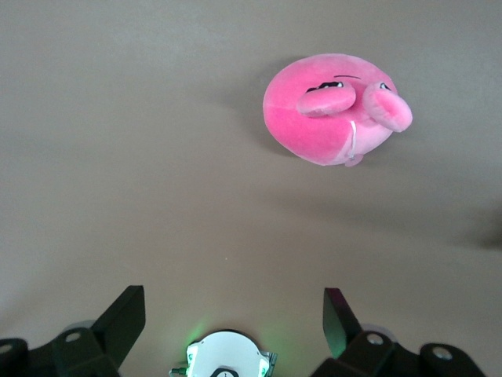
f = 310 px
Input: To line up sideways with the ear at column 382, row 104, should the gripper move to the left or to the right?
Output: Right.
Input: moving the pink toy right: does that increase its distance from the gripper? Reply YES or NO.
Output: YES.
